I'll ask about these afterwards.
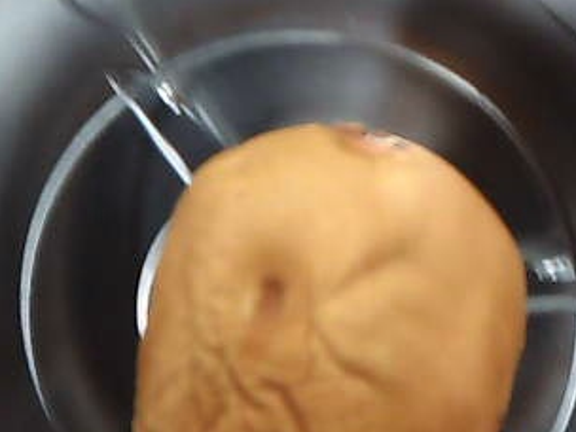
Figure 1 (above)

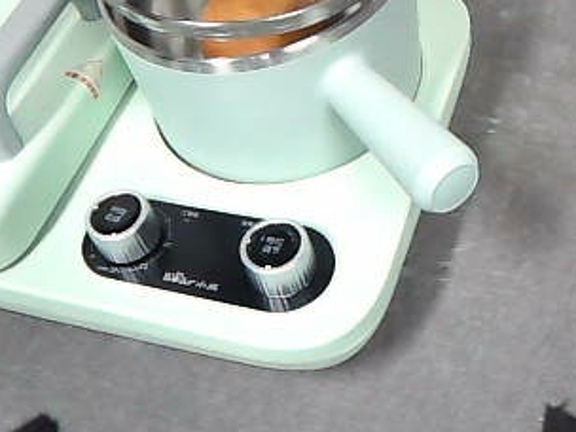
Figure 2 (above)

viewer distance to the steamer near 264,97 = 38.8 cm
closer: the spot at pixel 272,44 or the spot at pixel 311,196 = the spot at pixel 272,44
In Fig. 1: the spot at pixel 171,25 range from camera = 14.2 cm
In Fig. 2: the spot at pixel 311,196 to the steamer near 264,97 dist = 6.5 cm
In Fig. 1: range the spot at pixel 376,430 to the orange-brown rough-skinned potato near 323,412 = 0.6 cm
